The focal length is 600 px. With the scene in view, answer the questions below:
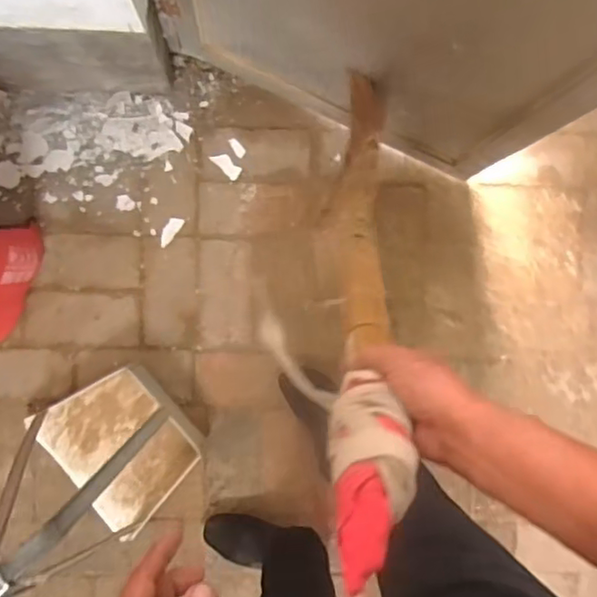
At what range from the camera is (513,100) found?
90.1 centimetres

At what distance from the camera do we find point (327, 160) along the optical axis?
127.6cm

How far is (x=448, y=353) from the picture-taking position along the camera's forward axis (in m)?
1.30

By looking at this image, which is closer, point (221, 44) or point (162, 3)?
point (162, 3)

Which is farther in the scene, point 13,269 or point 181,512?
point 181,512

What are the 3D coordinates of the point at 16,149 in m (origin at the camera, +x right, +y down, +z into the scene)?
(-0.584, -0.309, 1.242)

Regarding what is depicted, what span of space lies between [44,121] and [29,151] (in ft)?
0.23

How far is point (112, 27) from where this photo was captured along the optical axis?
0.94 meters

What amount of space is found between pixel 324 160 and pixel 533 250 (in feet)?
1.62

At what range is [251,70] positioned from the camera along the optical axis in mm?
1211

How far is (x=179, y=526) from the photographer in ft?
4.07

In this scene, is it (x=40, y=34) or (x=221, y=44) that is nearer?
(x=40, y=34)

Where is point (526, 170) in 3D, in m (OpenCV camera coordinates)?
(0.491, -0.276, 1.307)

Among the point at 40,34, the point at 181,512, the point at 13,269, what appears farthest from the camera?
the point at 181,512

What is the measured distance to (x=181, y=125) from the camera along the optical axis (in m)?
1.26

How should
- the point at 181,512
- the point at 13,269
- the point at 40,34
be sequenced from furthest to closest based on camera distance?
the point at 181,512 > the point at 13,269 > the point at 40,34

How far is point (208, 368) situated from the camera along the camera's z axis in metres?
1.25

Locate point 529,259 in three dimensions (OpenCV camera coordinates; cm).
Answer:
(50.2, -8.5, 131.6)

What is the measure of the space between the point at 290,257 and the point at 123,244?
34.9cm

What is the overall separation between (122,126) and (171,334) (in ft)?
1.45

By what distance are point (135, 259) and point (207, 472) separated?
0.47m

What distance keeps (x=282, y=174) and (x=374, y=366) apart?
0.85 meters

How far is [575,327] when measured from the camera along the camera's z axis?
1327 millimetres
